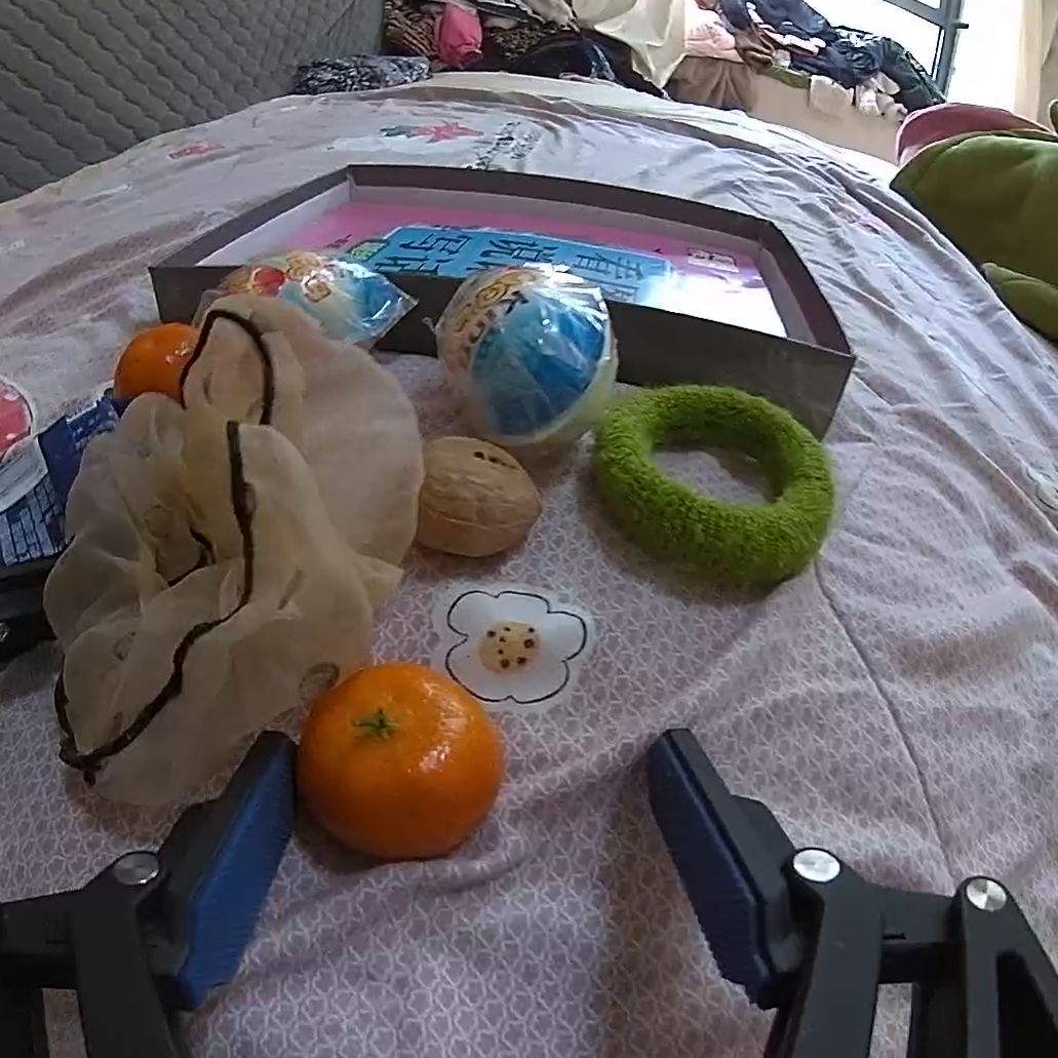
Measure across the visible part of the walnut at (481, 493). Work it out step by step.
Real size ≈ 2.8 cm
Opposite edges: (475, 558), (486, 441)
Apparent size = √((486 − 475)² + (558 − 441)²) = 118 px
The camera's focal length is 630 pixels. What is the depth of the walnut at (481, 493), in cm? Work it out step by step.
Distance = focal length × real size / apparent size = 630 × 2.8 / 118 = 14.9 cm
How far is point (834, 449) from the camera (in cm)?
21.0
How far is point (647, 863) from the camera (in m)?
0.110
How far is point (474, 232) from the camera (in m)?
0.344
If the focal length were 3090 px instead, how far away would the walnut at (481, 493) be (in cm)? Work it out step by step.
Distance = focal length × real size / apparent size = 3090 × 2.8 / 118 = 73.3 cm
